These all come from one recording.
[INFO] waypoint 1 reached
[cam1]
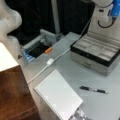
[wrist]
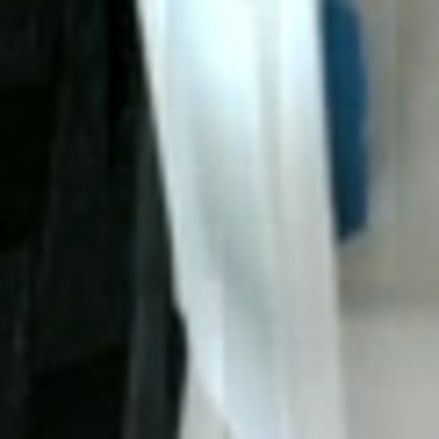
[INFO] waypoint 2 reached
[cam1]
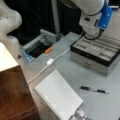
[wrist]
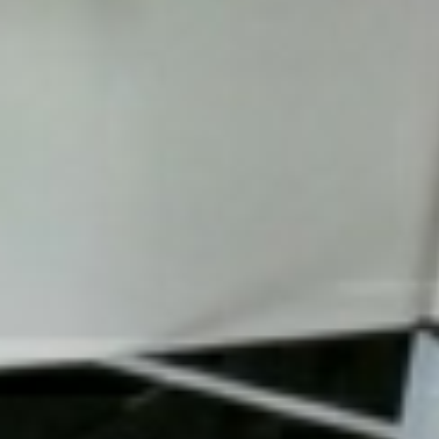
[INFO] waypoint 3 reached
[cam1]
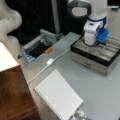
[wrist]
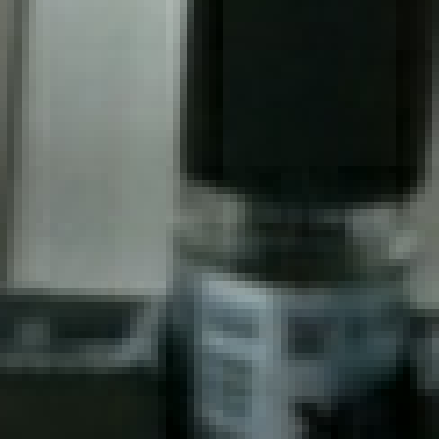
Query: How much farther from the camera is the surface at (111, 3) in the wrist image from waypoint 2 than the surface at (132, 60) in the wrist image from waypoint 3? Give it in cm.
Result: 12.4
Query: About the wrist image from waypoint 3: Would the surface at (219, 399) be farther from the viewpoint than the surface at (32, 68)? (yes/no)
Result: No
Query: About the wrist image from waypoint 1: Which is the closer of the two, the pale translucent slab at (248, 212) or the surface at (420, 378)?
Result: pale translucent slab at (248, 212)
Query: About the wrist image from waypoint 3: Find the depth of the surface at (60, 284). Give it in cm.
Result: 12.1
